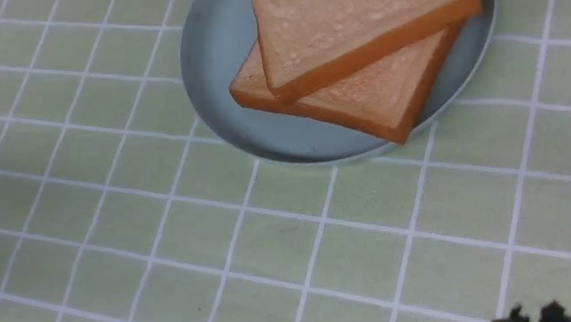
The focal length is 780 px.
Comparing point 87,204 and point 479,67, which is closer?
point 479,67

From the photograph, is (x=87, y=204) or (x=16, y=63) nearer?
(x=87, y=204)

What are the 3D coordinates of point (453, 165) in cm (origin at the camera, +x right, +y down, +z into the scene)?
(8.7, 0.3, 41.6)

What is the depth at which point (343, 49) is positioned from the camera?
411 millimetres

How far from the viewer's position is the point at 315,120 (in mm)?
450

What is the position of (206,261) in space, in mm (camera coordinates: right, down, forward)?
(-44, 57, 436)

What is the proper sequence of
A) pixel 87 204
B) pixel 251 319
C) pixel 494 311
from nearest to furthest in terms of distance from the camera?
pixel 494 311 < pixel 251 319 < pixel 87 204

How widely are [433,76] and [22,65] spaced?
0.30 m

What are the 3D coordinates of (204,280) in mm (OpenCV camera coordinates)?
(-45, 67, 431)

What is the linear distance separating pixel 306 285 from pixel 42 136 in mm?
218

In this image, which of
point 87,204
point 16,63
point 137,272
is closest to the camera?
point 137,272

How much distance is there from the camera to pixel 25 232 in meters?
0.48

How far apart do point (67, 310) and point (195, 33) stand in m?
0.19

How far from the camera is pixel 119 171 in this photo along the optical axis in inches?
18.98

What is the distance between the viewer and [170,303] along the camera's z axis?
16.99 inches

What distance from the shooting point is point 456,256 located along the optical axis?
1.293ft

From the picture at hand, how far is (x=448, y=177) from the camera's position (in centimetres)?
41.4

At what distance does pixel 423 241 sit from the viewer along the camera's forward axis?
0.40 metres

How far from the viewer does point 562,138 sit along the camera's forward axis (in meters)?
0.40

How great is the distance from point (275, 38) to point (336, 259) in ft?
0.41

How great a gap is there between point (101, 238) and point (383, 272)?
0.17 metres

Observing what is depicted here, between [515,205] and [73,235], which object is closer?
[515,205]

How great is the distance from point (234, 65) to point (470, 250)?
0.605 feet
